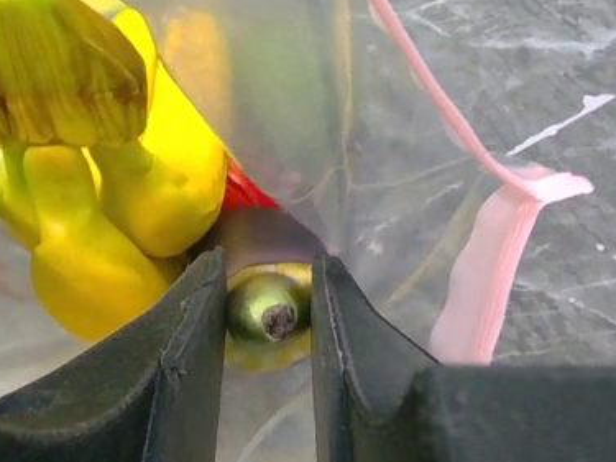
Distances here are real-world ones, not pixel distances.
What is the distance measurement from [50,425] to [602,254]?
0.368 metres

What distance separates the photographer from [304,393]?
35.1cm

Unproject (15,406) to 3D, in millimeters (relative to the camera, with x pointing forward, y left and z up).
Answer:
(75, 30, -18)

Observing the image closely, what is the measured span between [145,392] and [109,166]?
0.430 ft

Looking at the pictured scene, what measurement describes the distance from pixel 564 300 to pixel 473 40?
6.51 inches

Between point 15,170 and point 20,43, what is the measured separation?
0.046 meters

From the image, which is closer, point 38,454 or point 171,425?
point 38,454

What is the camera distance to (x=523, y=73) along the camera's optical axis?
1.395 feet

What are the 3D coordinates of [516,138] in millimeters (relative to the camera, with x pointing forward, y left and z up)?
(409, -120, 53)

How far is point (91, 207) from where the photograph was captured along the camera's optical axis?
0.666 ft

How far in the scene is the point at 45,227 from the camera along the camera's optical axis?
19.8 cm

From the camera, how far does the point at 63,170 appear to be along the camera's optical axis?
194 mm

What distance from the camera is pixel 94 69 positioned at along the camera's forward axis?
0.164 metres

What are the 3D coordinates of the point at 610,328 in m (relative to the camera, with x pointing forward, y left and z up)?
(0.372, -0.156, -0.049)

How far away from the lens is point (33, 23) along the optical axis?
0.155 meters

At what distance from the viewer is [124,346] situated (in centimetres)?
9.6

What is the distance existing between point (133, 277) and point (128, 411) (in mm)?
146

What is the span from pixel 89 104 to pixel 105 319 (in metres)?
0.073

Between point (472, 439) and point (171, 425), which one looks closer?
point (472, 439)

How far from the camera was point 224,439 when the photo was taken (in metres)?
0.343
